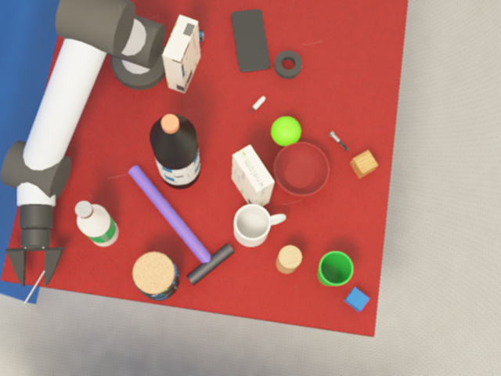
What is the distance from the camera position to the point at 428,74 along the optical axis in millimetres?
2314

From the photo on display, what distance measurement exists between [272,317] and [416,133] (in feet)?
3.377

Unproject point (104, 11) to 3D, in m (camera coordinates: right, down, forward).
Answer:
(-0.240, -0.291, 1.162)

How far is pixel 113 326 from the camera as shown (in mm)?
2079

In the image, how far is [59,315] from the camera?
2081 mm

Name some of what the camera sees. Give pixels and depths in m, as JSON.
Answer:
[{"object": "bottle", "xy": [96, 223], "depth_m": 1.336}, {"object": "jar", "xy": [156, 276], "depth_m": 1.354}]

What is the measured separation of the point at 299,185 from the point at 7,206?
28.22 inches

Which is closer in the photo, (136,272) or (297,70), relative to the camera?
(136,272)

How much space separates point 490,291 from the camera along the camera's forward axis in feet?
7.043

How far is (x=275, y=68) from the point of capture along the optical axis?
1.587 m

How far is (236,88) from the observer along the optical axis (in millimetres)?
1593

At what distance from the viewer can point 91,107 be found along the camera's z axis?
1.568m

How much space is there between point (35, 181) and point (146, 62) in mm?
327

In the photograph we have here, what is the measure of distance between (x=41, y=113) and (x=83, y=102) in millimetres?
83

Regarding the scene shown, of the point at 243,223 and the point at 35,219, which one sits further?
the point at 243,223

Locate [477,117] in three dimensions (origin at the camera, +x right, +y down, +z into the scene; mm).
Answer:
(736, -229, 2284)

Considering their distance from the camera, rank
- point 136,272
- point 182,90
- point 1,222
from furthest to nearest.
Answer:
point 1,222, point 182,90, point 136,272

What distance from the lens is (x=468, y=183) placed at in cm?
222.8
